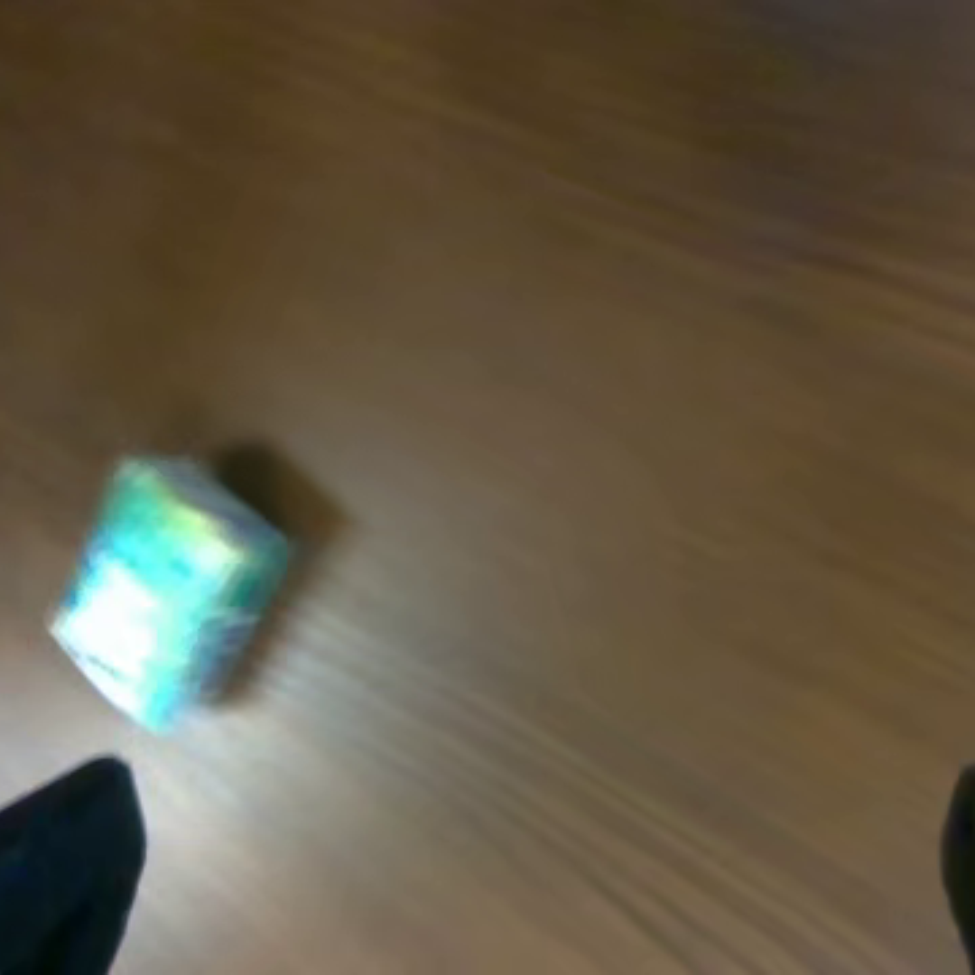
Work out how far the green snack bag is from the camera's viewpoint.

around 0.268 m

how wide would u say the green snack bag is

around 0.059 m

